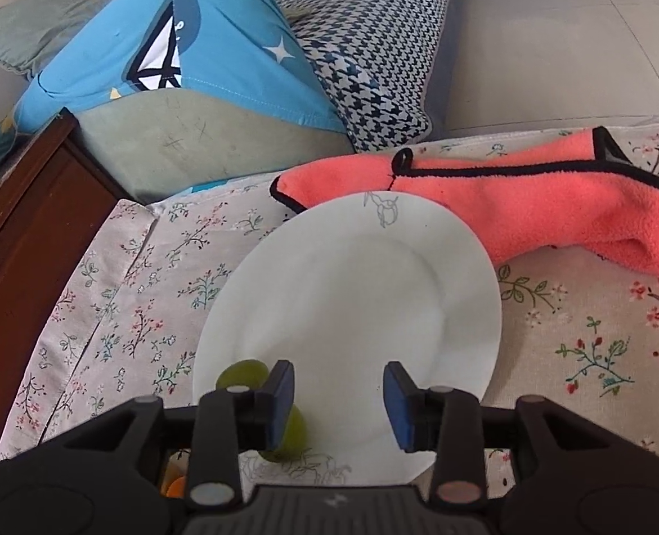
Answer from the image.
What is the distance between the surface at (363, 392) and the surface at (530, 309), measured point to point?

The direct distance between the surface at (363, 392) and the surface at (530, 309) works out to 10.1 centimetres.

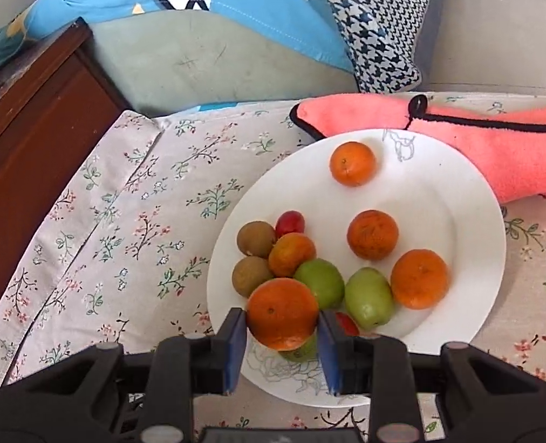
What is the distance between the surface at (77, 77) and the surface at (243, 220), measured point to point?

The direct distance between the surface at (77, 77) and the surface at (243, 220) works out to 32.9 centimetres.

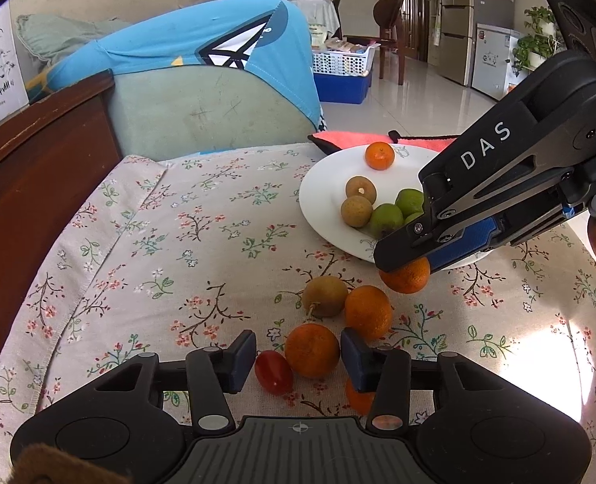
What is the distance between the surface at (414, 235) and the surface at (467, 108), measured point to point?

The direct distance between the surface at (414, 235) and the surface at (467, 108) works out to 221.0 centimetres.

